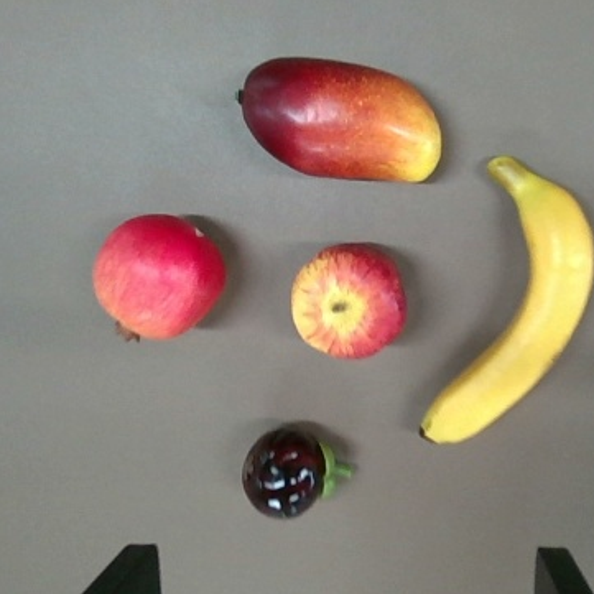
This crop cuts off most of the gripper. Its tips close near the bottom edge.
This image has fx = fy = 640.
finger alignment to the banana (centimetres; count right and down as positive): 8.7, -2.5
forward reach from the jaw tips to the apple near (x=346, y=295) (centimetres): 21.7
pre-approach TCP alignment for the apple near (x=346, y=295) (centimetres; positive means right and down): -1.4, -6.9
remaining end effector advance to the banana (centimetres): 23.9
